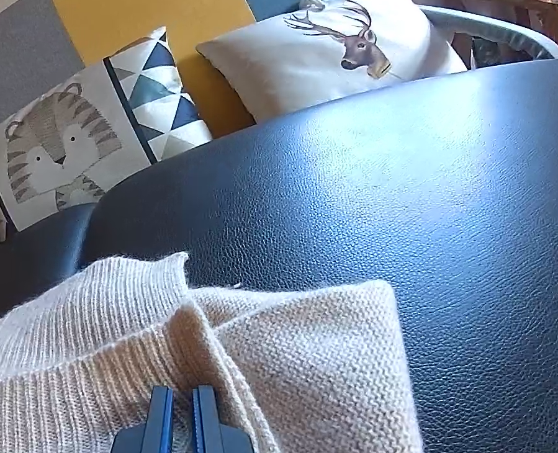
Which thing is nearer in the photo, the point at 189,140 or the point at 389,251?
the point at 389,251

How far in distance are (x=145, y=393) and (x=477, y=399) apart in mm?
119

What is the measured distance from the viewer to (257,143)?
0.317 meters

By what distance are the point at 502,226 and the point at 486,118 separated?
13.8 cm

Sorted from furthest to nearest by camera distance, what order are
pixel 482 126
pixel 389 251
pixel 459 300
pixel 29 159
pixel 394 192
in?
1. pixel 29 159
2. pixel 482 126
3. pixel 394 192
4. pixel 389 251
5. pixel 459 300

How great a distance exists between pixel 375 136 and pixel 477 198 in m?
0.102

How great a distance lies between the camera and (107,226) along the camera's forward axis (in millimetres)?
281

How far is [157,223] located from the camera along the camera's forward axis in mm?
259

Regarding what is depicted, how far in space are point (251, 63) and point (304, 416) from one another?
67.2 cm

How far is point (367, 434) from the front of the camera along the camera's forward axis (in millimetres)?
101

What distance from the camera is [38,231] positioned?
315 mm

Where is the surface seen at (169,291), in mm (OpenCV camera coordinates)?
(-44, 26, 149)

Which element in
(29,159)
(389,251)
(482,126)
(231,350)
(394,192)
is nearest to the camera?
(231,350)

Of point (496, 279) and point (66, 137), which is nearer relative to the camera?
point (496, 279)

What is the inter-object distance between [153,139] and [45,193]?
0.786 feet

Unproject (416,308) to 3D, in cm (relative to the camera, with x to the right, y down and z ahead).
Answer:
(6.0, 3.2, 15.3)

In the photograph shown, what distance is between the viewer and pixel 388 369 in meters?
0.116

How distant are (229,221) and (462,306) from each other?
14.5 centimetres

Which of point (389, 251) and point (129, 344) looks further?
point (389, 251)

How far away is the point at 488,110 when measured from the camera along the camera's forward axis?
28.0 centimetres

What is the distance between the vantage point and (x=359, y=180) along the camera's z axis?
237 mm

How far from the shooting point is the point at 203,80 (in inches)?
29.09

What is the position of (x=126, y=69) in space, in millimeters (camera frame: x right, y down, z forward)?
(-268, -312, 647)
